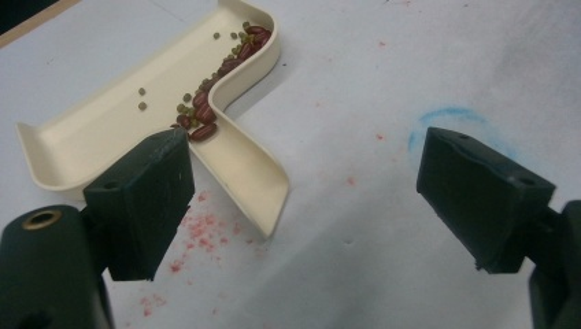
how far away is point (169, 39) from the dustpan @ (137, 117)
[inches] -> 3.3 inches
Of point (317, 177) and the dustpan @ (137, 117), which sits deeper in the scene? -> the dustpan @ (137, 117)
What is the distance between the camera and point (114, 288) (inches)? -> 5.5 inches
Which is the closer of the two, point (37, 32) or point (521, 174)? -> point (521, 174)
